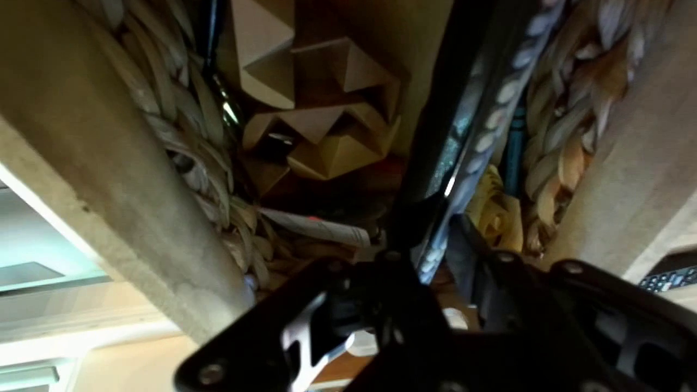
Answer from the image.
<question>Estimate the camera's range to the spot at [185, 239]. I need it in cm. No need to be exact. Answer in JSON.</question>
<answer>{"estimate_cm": 16}</answer>
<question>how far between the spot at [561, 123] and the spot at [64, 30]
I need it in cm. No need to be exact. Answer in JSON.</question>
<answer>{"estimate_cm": 20}</answer>
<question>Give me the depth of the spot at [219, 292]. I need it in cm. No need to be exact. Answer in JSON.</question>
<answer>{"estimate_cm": 19}</answer>
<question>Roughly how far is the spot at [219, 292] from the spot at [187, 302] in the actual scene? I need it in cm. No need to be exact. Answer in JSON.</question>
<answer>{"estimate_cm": 3}</answer>
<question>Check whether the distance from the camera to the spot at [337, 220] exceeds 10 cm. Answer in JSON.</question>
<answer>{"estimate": true}</answer>
